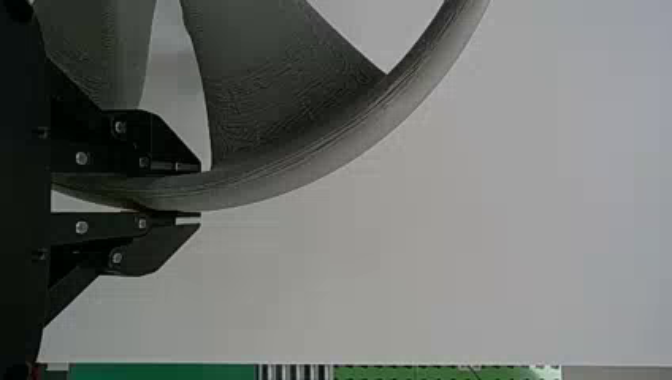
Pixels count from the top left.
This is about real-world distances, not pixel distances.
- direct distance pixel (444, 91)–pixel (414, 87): 23.0 centimetres
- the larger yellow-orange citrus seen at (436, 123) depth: no larger yellow-orange citrus in view
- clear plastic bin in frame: false
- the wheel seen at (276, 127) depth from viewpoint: 14.0 centimetres
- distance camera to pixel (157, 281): 31.9 centimetres
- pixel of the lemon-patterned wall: no lemon-patterned wall in this image
